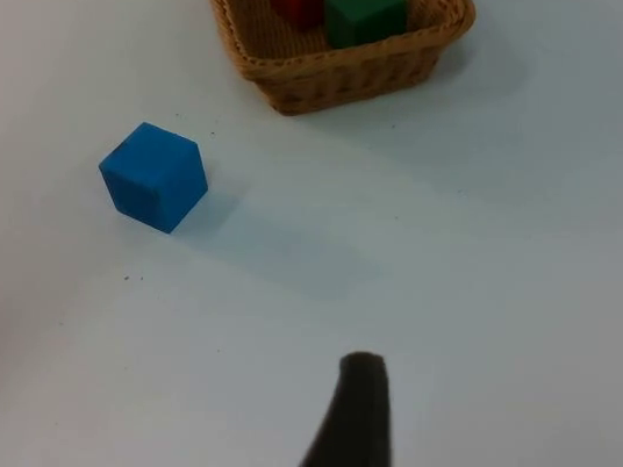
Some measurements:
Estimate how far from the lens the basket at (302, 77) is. 530 mm
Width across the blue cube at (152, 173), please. 66 mm
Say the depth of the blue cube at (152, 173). 475 mm
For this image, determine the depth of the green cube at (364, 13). 554 mm
